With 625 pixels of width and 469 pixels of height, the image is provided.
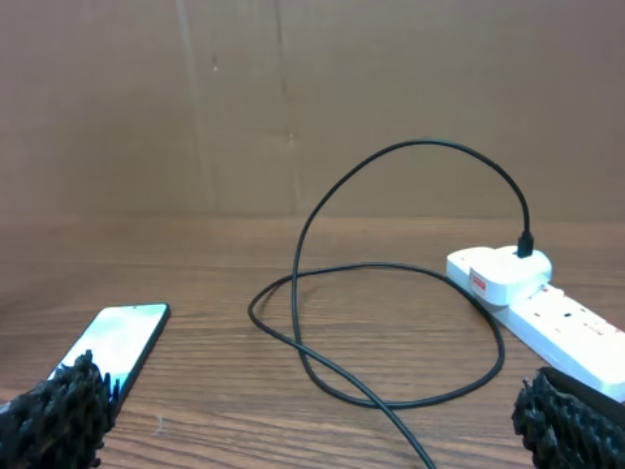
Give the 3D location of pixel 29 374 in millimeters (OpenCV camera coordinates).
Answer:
(-253, 125, 383)

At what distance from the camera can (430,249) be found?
20.73 inches

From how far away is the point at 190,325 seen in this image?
0.427 meters

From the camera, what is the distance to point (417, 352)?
0.362 meters

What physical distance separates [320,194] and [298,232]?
0.072 meters

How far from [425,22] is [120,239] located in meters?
0.516

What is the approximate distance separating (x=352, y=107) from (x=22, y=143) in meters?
0.555

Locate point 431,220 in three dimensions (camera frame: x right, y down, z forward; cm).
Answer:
(17.0, -1.9, 59.8)

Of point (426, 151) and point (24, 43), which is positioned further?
point (24, 43)

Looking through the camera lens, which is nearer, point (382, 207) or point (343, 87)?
point (343, 87)

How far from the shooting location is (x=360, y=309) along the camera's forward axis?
1.400ft

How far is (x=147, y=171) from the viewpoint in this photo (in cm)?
68.3

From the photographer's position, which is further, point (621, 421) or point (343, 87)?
point (343, 87)

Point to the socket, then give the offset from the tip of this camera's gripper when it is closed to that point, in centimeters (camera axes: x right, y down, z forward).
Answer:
(563, 319), offset (20.6, 3.7, 24.9)

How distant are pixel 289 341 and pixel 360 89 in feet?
1.179

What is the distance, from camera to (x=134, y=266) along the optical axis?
1.812 ft

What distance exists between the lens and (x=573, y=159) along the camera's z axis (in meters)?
0.538

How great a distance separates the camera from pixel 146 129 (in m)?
0.654
